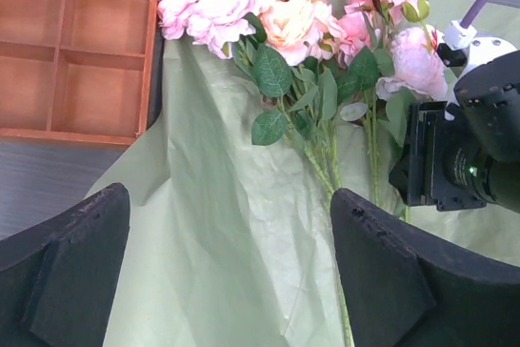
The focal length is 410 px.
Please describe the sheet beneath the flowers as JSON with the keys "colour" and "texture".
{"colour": "pale green", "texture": "wrinkled"}
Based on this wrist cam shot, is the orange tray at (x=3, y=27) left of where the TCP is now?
Yes
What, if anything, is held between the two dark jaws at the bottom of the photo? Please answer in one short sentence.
The jaws are open and are not holding anything.
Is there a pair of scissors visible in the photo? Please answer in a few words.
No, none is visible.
